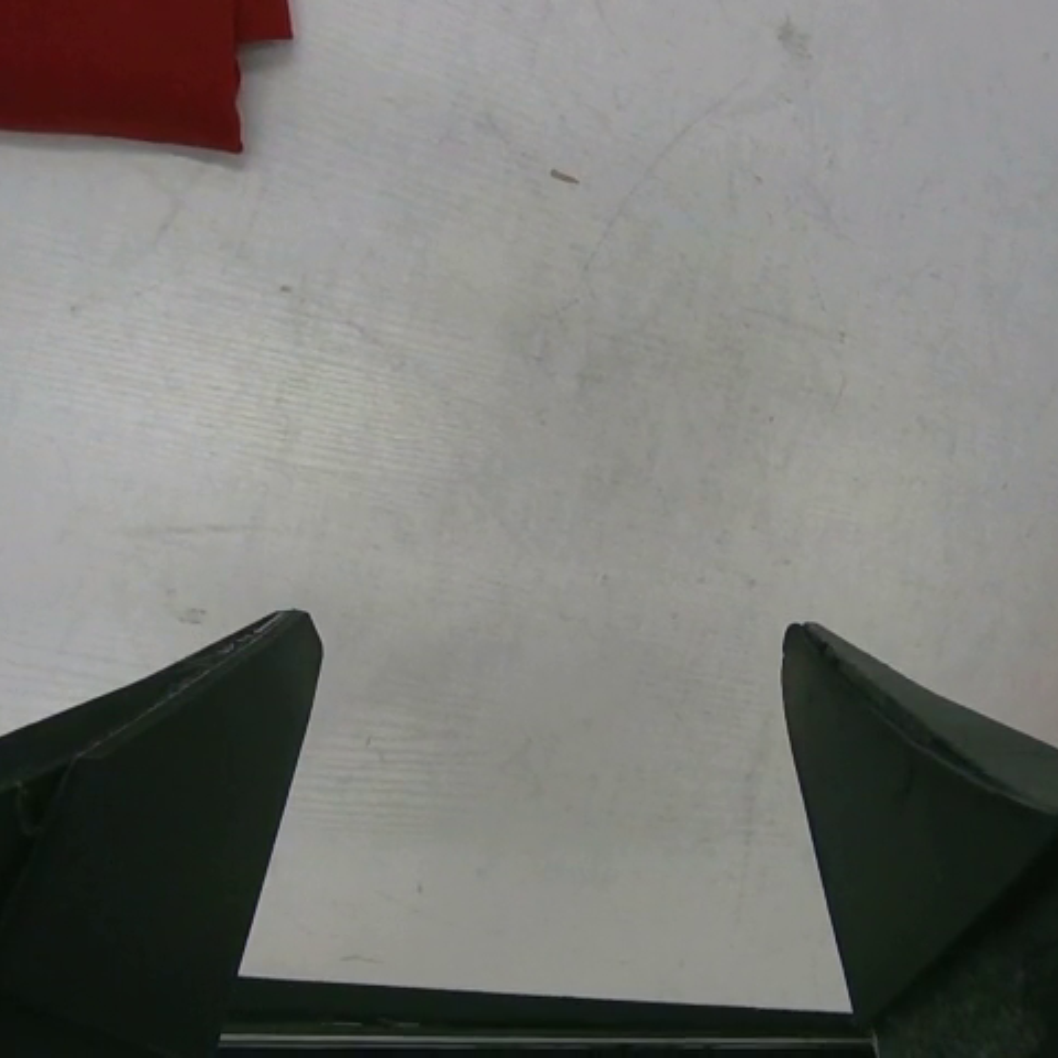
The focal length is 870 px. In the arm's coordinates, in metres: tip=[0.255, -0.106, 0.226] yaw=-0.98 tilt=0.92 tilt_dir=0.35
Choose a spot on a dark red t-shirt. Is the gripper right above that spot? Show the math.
Dark red t-shirt: pixel (76, 67)
Where the gripper would land: (416, 580)
Error right in the image ≈ -0.120 m
Error up in the image ≈ 0.178 m
Image right, in the arm's axes = (cos(yaw), sin(yaw)) = (cos(-0.98), sin(-0.98)) = (0.557, -0.830)
Image up, in the arm's axes = (-sin(yaw), cos(yaw)) = (0.830, 0.557)
Move = error right × image right + error up × image up = -0.120 × (0.557, -0.830) + 0.178 × (0.830, 0.557) = (0.081, 0.199) m
Target = tip + move = (0.255, -0.106) + (0.081, 0.199) = (0.336, 0.093) m
Distance to move = √(0.081² + 0.199²) = 0.215 m
Lined up (within 0.02 m)? 0.215 ≥ 0.02, so no
